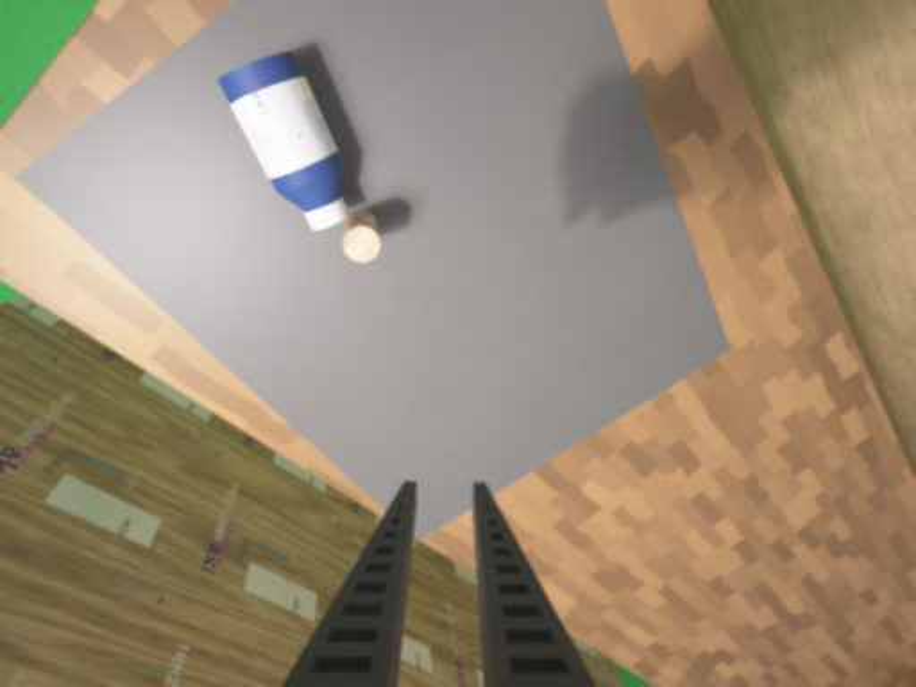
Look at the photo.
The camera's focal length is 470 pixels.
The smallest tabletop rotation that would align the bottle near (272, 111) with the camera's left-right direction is 71°.
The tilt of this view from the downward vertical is 29°.
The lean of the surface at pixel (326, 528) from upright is 0°.
